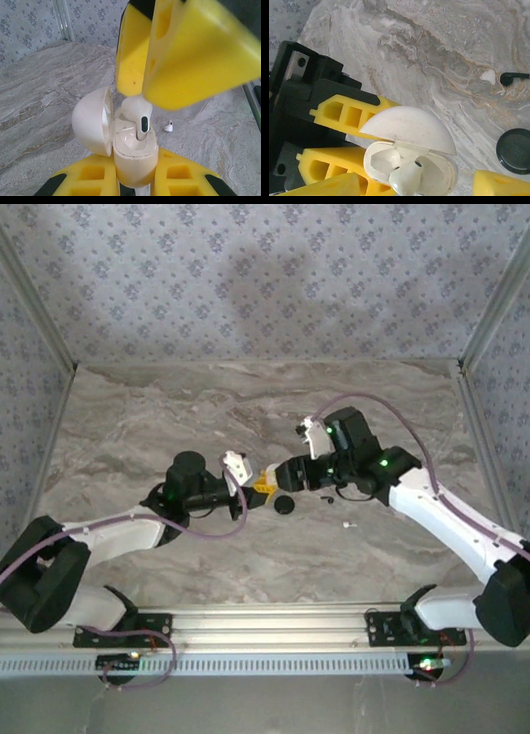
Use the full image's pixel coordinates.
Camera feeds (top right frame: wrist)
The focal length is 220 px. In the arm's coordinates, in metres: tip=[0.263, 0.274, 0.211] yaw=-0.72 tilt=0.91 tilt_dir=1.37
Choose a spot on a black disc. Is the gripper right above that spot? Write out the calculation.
Black disc: pixel (520, 151)
Going straight down, the gripper lands at: (418, 181)
Gap right in the image ≈ 0.021 m
Gap up in the image ≈ 0.023 m
Image right, in the arm's axes = (cos(yaw), sin(yaw)) = (cos(-0.72), sin(-0.72)) = (0.752, -0.659)
Image up, in the arm's axes = (-sin(yaw), cos(yaw)) = (0.659, 0.752)
Move = gap right · image right + gap up · image up = 0.021 · (0.752, -0.659) + 0.023 · (0.659, 0.752) = (0.031, 0.003) m
Goal = tip + move = (0.263, 0.274) + (0.031, 0.003) = (0.294, 0.277) m
Length of the move = √(0.031² + 0.003²) = 0.031 m
Lined up (within 0.02 m)? 0.031 ≥ 0.02, so no
